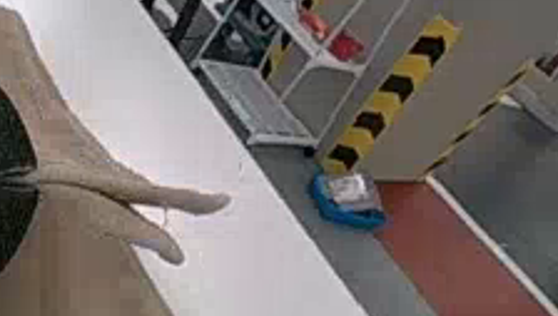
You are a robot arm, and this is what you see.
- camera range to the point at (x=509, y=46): 8.1 ft.
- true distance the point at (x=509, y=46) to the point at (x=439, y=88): 1.2 ft.
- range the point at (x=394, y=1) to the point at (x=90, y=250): 7.0 ft.
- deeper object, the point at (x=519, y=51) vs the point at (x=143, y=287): The point at (x=519, y=51).
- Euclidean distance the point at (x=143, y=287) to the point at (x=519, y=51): 8.4 ft.
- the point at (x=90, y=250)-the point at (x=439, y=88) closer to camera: The point at (x=90, y=250).
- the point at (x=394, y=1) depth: 7.5 ft.
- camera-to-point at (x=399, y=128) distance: 8.1 ft.
